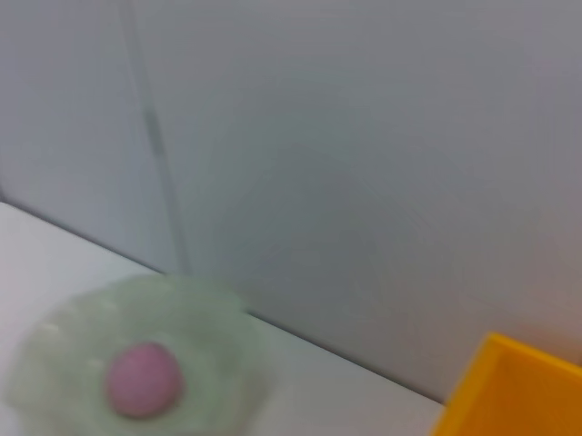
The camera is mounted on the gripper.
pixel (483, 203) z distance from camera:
360 mm
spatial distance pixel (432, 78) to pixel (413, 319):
204 mm
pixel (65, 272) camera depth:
689 mm
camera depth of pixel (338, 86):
382 mm
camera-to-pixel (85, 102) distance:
588 mm
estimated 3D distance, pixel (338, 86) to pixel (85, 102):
328 mm
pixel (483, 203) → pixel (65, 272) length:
529 mm
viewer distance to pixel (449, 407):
355 mm
